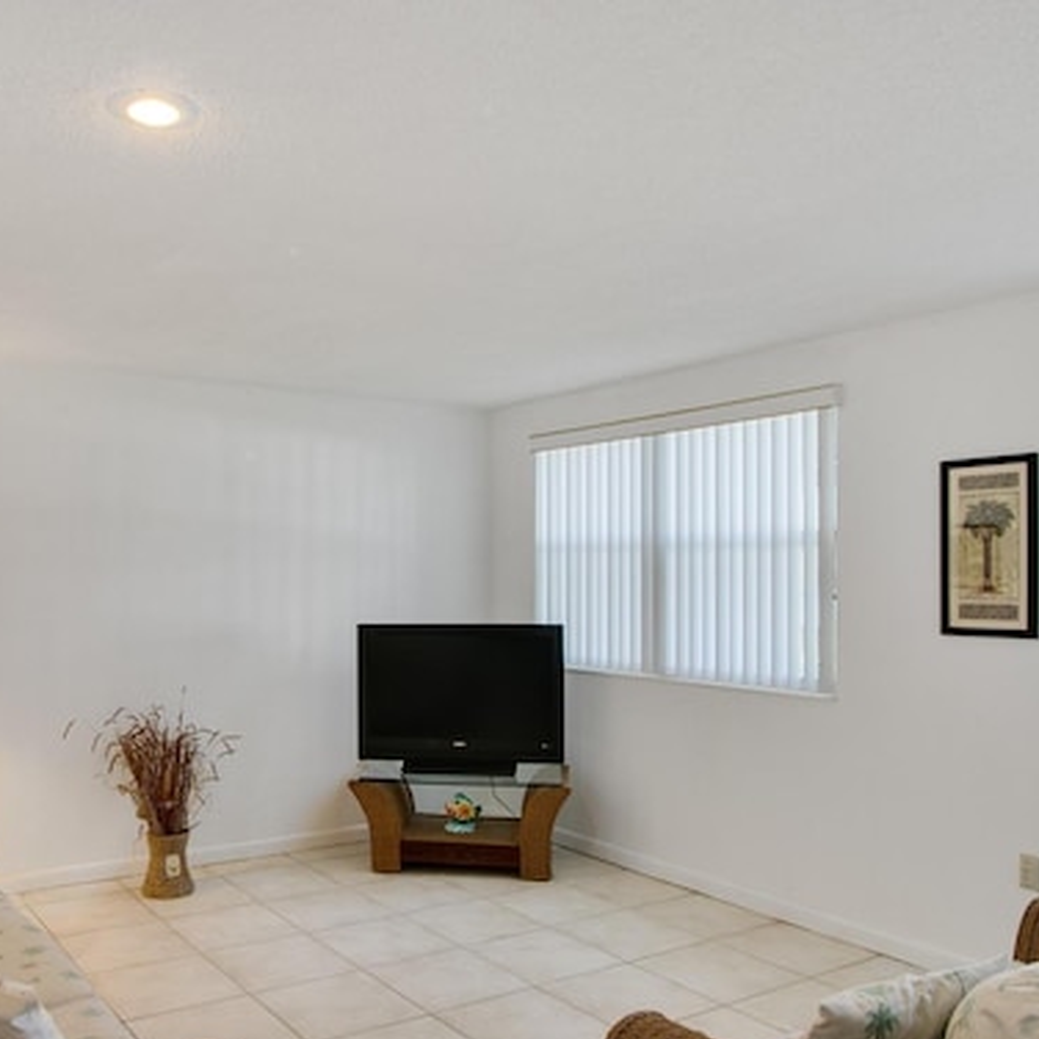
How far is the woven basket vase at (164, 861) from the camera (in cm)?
471.1
